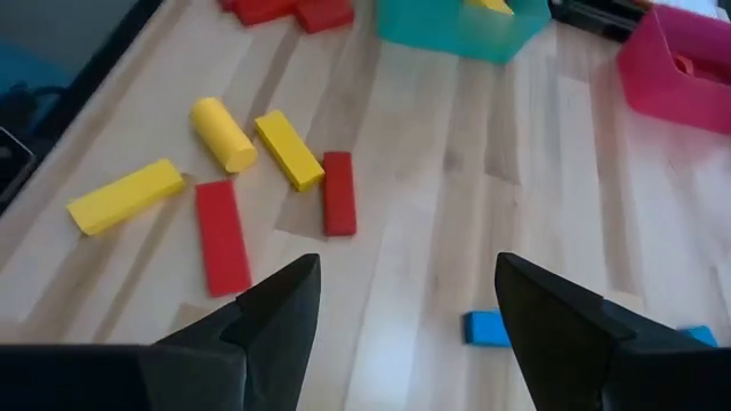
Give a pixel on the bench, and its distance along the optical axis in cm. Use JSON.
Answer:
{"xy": [444, 206], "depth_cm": 34.5}

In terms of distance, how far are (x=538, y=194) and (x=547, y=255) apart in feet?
0.210

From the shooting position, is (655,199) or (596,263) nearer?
(596,263)

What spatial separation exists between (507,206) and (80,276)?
1.167ft

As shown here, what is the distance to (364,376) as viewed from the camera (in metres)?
0.270

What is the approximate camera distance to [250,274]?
28.3 centimetres

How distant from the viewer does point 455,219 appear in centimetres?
34.1

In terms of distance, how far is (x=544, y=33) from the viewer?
0.489 m

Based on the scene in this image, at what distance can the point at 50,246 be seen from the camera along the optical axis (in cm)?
26.1

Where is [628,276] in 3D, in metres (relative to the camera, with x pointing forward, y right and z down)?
(0.355, 0.249, 0.067)

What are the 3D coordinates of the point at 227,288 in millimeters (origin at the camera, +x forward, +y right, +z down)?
(262, -101, 57)

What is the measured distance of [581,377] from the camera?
0.068 metres

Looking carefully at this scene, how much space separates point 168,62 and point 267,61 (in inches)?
3.59

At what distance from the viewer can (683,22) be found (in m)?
0.477

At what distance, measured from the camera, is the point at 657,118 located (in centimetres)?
46.3

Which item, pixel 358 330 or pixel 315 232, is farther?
pixel 315 232

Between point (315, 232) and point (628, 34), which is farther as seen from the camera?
point (628, 34)

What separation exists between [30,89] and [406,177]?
305 millimetres
